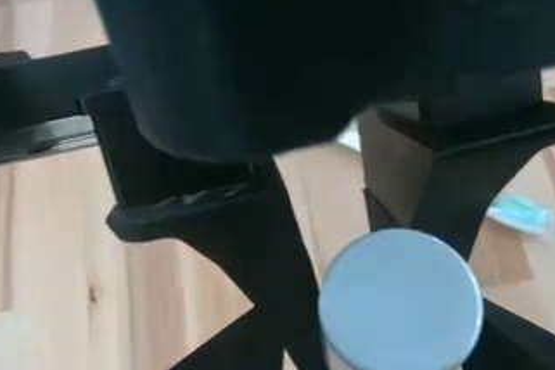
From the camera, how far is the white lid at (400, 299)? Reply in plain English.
3.1 inches from the camera.
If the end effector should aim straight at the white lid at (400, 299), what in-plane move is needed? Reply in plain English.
Shift it 0.0 inches to the right and 0.7 inches up.
